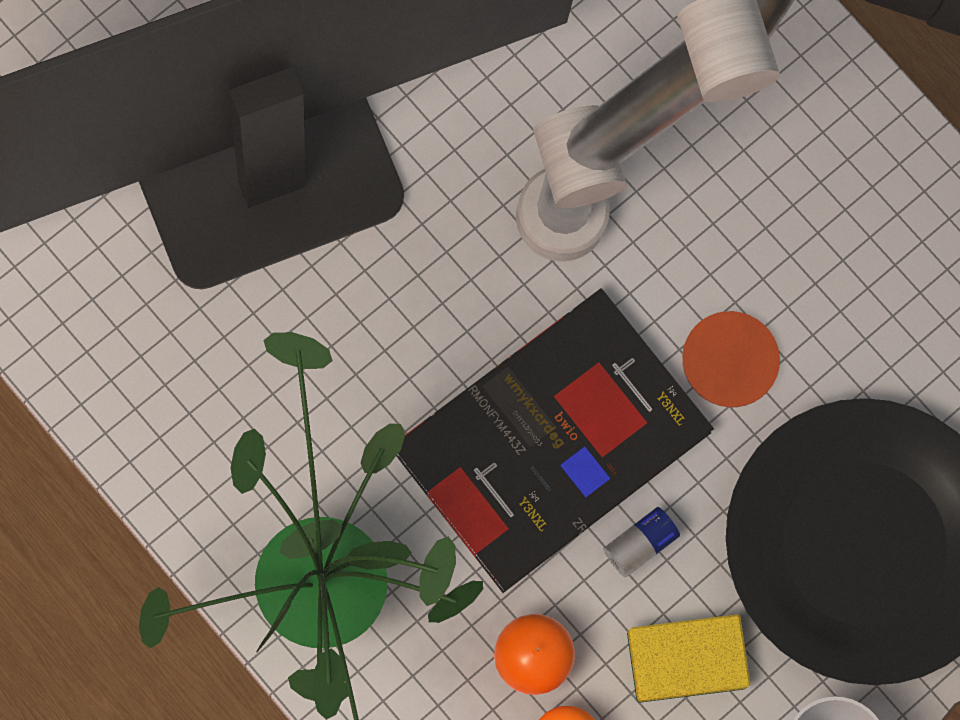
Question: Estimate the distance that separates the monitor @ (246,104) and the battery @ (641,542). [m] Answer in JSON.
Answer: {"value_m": 0.53}

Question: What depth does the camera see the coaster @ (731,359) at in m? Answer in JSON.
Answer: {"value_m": 2.53}

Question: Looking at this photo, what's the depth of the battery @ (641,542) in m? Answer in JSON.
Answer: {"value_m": 2.46}

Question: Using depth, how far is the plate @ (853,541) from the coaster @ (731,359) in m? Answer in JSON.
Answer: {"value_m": 0.20}

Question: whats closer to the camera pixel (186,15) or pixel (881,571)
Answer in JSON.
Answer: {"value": "pixel (186,15)"}

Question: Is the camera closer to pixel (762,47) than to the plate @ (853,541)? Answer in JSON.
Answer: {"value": true}

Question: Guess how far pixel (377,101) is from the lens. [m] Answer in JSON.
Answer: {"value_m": 2.57}

